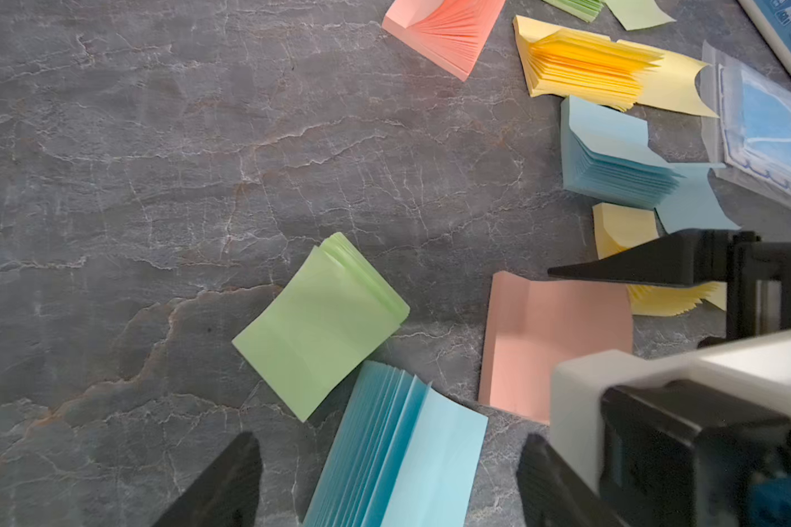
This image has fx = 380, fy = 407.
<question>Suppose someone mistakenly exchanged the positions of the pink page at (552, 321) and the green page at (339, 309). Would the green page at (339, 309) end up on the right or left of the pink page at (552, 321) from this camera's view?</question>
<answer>right</answer>
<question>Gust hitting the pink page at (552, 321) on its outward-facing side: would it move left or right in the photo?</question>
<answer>left</answer>
